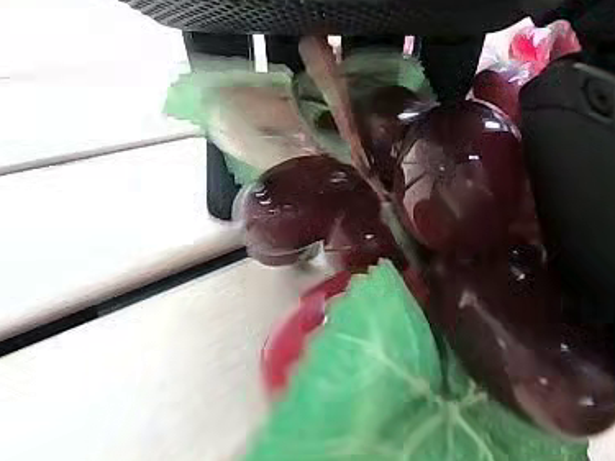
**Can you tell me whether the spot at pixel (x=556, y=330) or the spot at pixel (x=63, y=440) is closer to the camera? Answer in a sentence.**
The spot at pixel (x=556, y=330) is nearer.

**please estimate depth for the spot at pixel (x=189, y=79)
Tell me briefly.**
Around 10.7 cm.

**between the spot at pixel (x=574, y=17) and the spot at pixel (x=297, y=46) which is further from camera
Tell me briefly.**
Looks like the spot at pixel (x=297, y=46).

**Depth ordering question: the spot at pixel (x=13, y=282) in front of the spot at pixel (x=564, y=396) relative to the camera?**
no

